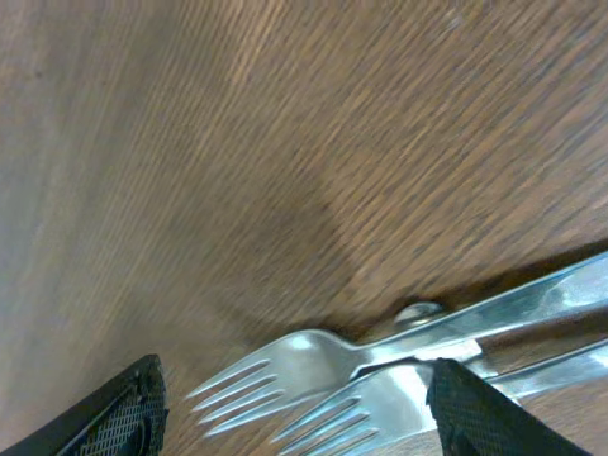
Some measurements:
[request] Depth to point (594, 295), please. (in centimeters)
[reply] Close to 11.3 cm.
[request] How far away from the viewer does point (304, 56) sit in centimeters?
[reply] Roughly 12.9 cm from the viewpoint.
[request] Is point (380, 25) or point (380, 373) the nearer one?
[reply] Should be point (380, 25).
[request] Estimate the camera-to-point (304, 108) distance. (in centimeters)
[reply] 13.3 cm or so.
